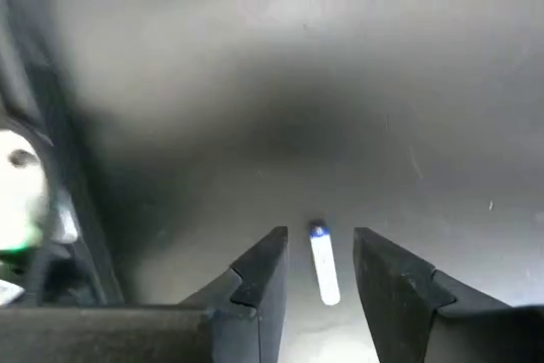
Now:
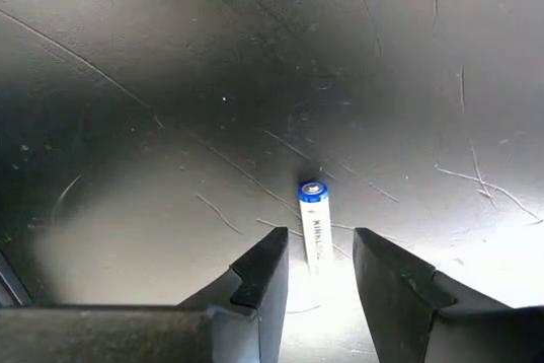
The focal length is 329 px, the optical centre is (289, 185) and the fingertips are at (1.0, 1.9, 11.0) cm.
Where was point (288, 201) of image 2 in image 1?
[303, 240]
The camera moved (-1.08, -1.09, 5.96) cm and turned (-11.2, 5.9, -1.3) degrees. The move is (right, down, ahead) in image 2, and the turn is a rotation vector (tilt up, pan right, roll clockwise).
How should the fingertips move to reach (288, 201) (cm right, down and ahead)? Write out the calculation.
In image 1: (303, 240)
Lens distortion: small
With the camera's turn undone = (303, 240) rotated by (11.2, -5.9, 1.3) degrees = (269, 175)
Disparity in y = 175 - 201 = -26 px
Pixels from centre = 175 - 185 = -10 px
Depth = (focal length * move down - pixels from centre * move ahead) / disparity = (329 * (-1.09) - (-10) * 5.96) / (-26) = (-358.61 - (-59.6)) / (-26) = -299.01 / (-26) = 11.5 cm
Right of the camera = (x - centre x) * depth / focal length = (288 - 289) * 11.5 / 329 = 0.0 cm
Down from the camera = (y - centre y) * depth / focal length = (201 - 185) * 11.5 / 329 = 0.6 cm
Offset = (right, down, depth) - fingertips = (0.0, 0.6, 11.5) - (1.0, 1.9, 11.0) = (-1.0, -1.3, 0.5) cm
Between the fingers? maybe
